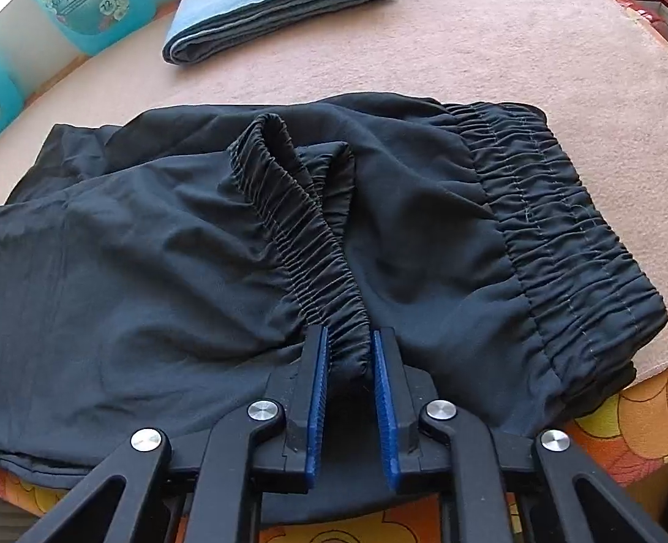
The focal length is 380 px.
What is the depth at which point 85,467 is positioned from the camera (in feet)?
0.468

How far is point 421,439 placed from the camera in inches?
2.96

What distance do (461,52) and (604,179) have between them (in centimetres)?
13.1

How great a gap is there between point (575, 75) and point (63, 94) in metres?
0.581

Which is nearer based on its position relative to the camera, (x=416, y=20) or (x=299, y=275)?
(x=299, y=275)

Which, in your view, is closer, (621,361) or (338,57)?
(621,361)

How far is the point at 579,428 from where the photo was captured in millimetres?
124

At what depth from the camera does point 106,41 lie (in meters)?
0.393

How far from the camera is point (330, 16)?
0.887ft

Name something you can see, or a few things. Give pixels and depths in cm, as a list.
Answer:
- wide elastic waistband (557,217): 12.9 cm
- bunched elastic cuff (306,235): 14.4 cm
- table (557,57): 19.8 cm

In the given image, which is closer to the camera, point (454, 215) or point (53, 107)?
point (454, 215)

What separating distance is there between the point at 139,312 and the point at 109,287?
2.8 centimetres

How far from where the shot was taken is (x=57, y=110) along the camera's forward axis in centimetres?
36.4

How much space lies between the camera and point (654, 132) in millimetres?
159

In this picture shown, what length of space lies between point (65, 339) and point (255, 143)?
14.6cm

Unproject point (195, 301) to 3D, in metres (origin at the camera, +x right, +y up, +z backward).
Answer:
(-0.060, -0.014, -0.155)

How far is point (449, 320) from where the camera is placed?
0.431 feet

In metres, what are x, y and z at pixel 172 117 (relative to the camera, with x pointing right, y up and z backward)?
(-0.102, 0.094, -0.207)
